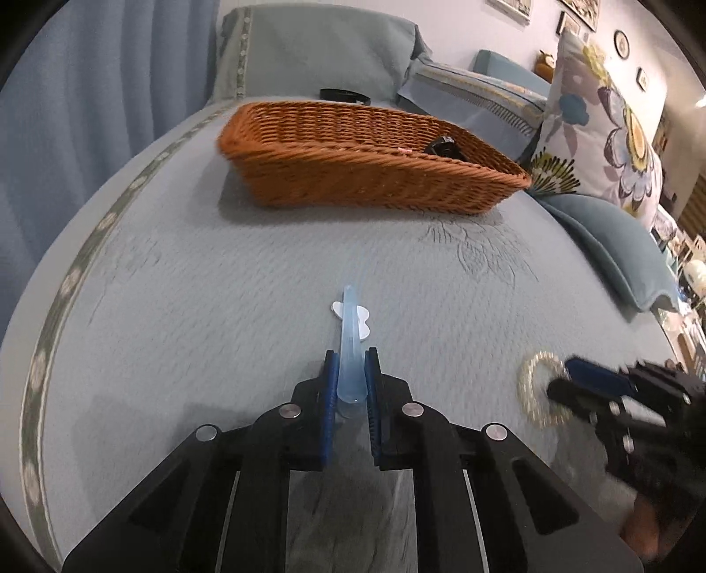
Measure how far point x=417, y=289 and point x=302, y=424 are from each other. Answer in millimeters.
120 millimetres.
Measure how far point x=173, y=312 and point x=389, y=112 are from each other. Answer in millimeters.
332 millimetres.
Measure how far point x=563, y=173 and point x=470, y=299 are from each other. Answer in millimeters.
399 millimetres.
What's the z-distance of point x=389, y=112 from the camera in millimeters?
296 millimetres.
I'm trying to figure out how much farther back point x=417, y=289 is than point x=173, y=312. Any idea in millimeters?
38 millimetres.
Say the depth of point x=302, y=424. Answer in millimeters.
75 millimetres.
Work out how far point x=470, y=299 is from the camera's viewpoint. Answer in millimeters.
172 millimetres.
